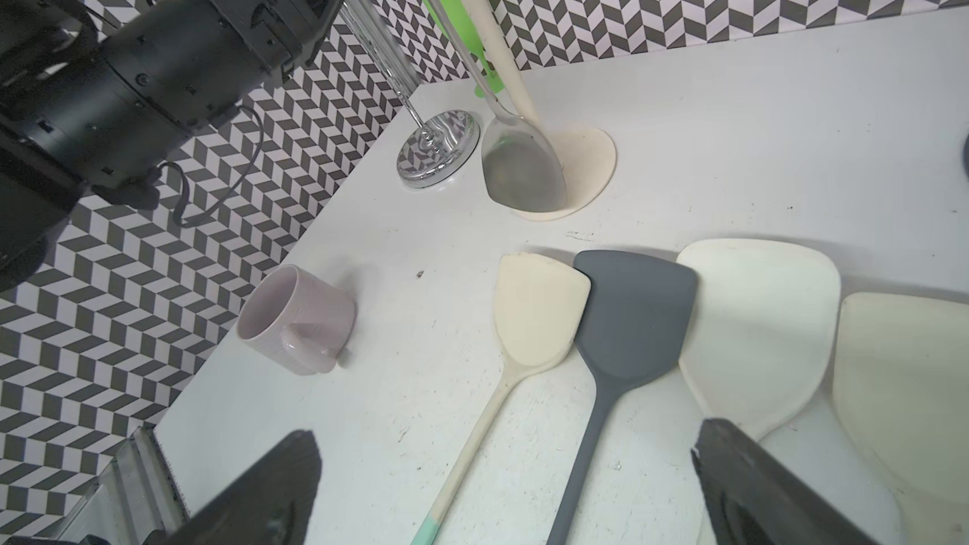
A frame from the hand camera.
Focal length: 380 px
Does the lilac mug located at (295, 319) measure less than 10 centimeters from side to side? No
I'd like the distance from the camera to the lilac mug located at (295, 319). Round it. Around 41 centimeters.
